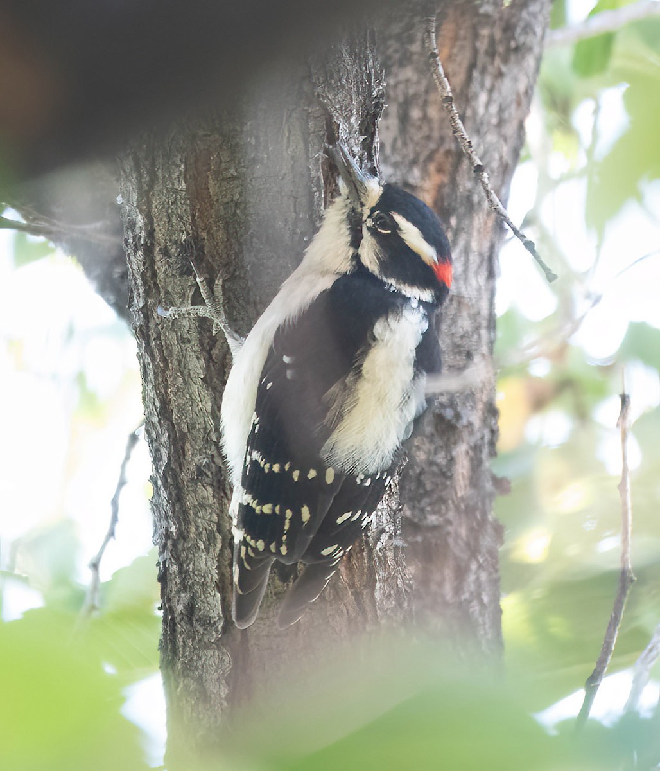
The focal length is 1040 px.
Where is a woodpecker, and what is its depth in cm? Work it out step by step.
Location: (331, 389)
Endpoints: (250, 624), (393, 184)
Size in pixels = √((393 - 250)² + (624 - 184)²) = 463 px
Real size ≈ 14.0 cm
Depth = focal length × real size / size in pixels = 1040 × 14.0 / 463 = 31.4 cm
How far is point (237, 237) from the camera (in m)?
0.288
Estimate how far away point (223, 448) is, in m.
0.306
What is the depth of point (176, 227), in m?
0.289
